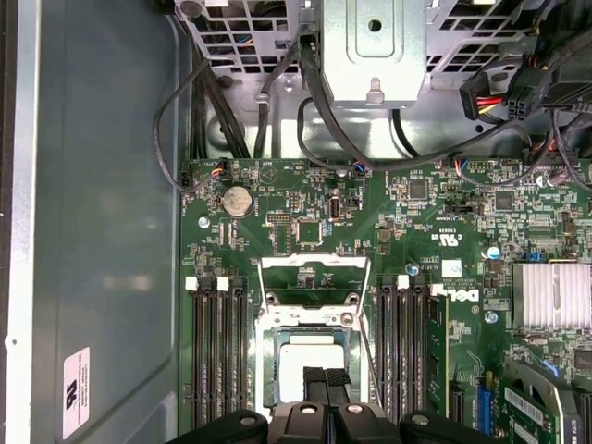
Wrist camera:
Along the camera's optical axis, how much farther is the spot at pixel 425,344 than the spot at pixel 20,276 in centimeters?
Along the optical axis, the spot at pixel 425,344 is offset behind the spot at pixel 20,276 by 13.6 centimeters.
The spot at pixel 237,400 and the spot at pixel 20,276: distance in centimeters?
The actual distance between the spot at pixel 237,400 and the spot at pixel 20,276 is close to 17.9 centimeters.
What distance separates the spot at pixel 237,400 from the camera in centimeters?
In this image, the depth of the spot at pixel 237,400 is roughly 24.6 centimeters.
